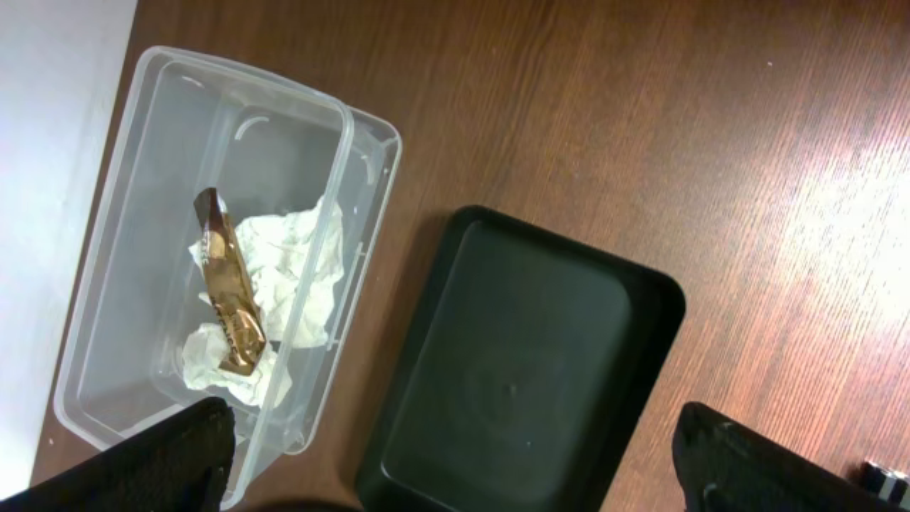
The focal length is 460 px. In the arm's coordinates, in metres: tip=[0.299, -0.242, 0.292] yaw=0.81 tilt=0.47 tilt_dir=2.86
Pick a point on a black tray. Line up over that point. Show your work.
Black tray: at (545, 324)
Going straight down, the gripper lands at: (535, 292)
Gap right in the image ≈ 0.009 m
Gap up in the image ≈ -0.026 m
Image right, in the arm's axes = (cos(yaw), sin(yaw)) = (cos(0.81), sin(0.81)) = (0.689, 0.724)
Image up, in the arm's axes = (-sin(yaw), cos(yaw)) = (-0.724, 0.689)
Move = gap right · image right + gap up · image up = 0.009 · (0.689, 0.724) + (-0.026) · (-0.724, 0.689) = (0.025, -0.011) m
Goal = tip + move = (0.299, -0.242) + (0.025, -0.011) = (0.324, -0.253) m
Distance to move = √(0.025² + (-0.011)²) = 0.027 m
Lined up before the move (within 0.02 m)? 0.027 ≥ 0.02, so no
